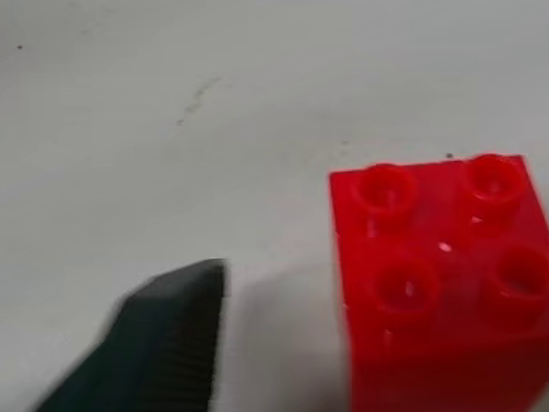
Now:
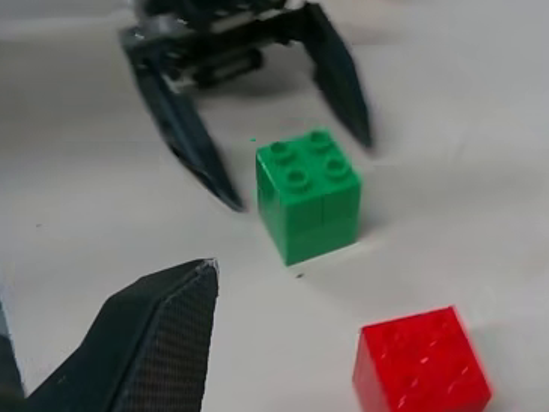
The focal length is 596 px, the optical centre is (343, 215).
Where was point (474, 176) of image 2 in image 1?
[240, 154]
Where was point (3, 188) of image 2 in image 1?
out of view
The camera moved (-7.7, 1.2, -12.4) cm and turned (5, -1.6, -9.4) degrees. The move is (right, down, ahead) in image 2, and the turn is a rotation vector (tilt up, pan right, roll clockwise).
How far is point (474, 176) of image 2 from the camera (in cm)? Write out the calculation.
Match in image 1: (240, 154)
Lens distortion: small
With the camera's turn undone = (240, 154) rotated by (-5, 1.6, 9.4) degrees = (265, 192)
Parallax in x = 265 - 474 = -209 px
Pixels from centre = 265 - 343 = -78 px
Depth = (focal length * move right - pixels from centre * move ahead) / parallax = (596 * (-7.7) - (-78) * (-12.4)) / (-209) = (-4589.2 - 967.2) / (-209) = -5556.4 / (-209) = 26.6 cm
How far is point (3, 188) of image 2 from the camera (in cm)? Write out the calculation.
Match in image 1: out of view, so can't triangulate
Depth ~ 24.4 cm
